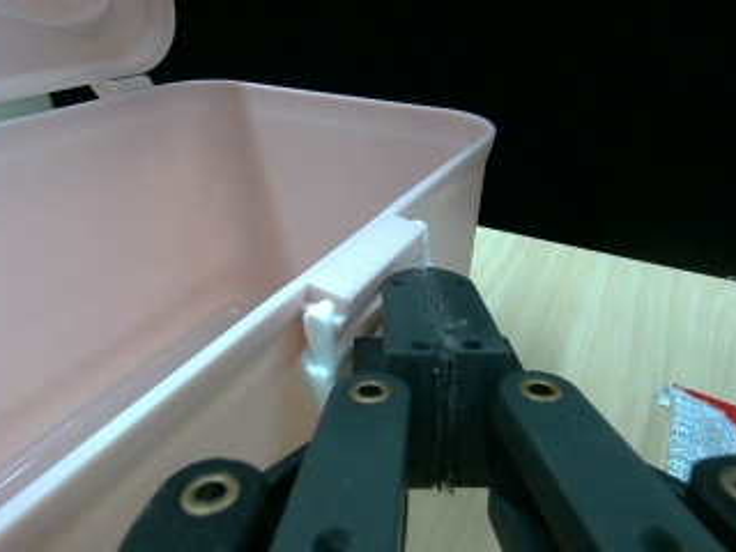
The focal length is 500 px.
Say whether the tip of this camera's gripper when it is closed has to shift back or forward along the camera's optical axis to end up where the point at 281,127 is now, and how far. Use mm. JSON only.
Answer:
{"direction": "forward", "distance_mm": 123}

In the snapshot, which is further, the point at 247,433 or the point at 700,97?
the point at 700,97

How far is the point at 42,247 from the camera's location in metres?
0.202

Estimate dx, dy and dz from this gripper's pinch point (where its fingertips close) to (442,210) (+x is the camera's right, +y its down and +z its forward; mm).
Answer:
(9, -27, 33)

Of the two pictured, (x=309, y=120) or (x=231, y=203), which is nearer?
(x=309, y=120)

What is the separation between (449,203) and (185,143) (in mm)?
157

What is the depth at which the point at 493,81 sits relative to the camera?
0.762 metres

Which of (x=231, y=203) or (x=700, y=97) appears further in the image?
(x=700, y=97)

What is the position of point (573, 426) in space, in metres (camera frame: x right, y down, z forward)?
(0.025, 0.018, 0.059)

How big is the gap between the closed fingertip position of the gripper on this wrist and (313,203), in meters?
0.147

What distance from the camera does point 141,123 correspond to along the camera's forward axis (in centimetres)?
22.6

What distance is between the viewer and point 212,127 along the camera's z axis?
0.253 m

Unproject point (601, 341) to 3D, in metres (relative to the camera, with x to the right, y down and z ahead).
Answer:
(0.131, 0.037, 0.275)

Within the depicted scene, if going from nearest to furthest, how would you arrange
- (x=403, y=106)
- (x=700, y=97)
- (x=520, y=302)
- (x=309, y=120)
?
(x=403, y=106) < (x=309, y=120) < (x=520, y=302) < (x=700, y=97)

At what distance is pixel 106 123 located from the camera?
0.213 metres

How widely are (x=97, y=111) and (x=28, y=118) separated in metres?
0.027

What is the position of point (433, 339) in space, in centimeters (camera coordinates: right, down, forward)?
(1.0, 1.0, 7.7)

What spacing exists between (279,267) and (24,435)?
14.2 cm

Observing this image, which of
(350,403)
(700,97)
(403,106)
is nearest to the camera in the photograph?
(350,403)

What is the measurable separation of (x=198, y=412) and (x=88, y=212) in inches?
7.11

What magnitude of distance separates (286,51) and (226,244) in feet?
2.615

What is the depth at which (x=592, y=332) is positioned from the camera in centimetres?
28.1

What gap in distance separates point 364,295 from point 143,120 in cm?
18.9

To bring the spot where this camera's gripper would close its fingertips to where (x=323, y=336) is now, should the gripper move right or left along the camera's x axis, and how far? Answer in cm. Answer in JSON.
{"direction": "left", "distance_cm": 2.0}

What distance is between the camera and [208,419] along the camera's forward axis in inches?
2.84

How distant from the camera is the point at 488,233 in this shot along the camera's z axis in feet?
1.251

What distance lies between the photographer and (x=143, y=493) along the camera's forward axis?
0.066 m
